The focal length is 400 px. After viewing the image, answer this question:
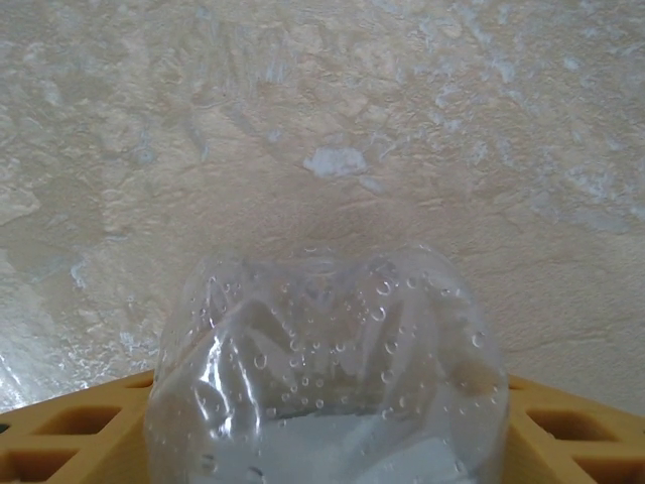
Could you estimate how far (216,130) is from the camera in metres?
0.107

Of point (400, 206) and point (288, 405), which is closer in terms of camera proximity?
point (288, 405)

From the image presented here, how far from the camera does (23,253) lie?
10.6 cm

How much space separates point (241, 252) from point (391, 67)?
0.065 m

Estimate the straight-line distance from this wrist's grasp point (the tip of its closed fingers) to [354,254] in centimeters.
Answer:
3.4

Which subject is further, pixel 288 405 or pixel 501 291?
pixel 501 291

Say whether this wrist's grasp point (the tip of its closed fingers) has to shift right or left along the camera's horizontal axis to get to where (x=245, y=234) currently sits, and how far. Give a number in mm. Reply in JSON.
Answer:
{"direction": "left", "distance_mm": 21}

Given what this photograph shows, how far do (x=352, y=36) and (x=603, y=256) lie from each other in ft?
0.301

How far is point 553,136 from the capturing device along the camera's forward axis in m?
0.109

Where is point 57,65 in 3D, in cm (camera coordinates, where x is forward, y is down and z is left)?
(10.6, -4.7, 7.1)

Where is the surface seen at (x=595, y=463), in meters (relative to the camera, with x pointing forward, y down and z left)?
(0.058, 0.033, -0.040)

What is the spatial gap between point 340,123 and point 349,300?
2.16 inches

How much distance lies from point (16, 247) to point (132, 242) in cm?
3.1

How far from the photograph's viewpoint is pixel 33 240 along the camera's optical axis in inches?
4.16

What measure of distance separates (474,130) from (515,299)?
4.8 cm

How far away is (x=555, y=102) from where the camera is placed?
4.28 inches

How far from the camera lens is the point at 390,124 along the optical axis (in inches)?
4.24

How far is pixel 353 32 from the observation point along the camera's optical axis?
108 millimetres

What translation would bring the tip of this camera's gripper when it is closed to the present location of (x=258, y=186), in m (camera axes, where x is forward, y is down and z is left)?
(0.013, -0.048, 0.017)

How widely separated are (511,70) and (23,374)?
0.512ft

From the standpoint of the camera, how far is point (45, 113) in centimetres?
10.6

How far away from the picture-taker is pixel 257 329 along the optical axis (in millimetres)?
68

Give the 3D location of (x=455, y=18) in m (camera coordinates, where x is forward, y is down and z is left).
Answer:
(0.108, -0.061, -0.037)

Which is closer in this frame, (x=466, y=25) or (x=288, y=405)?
(x=288, y=405)
